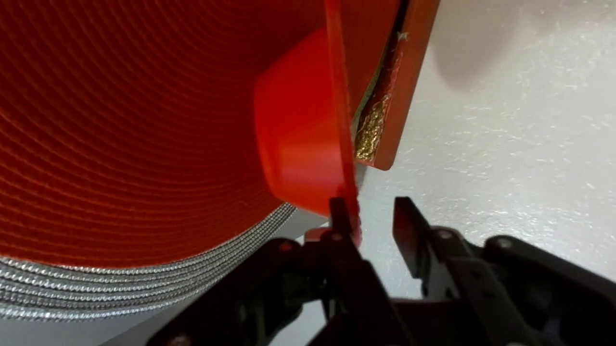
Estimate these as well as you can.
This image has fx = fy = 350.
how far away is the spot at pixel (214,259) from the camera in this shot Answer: It's 27.6 centimeters away.
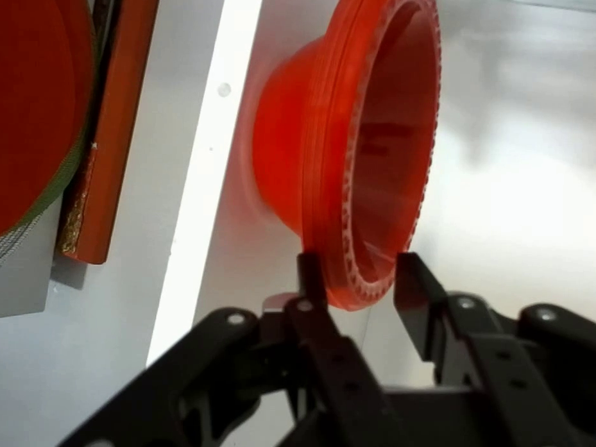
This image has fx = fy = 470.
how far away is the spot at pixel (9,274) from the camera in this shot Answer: It's 53.5 centimeters away.
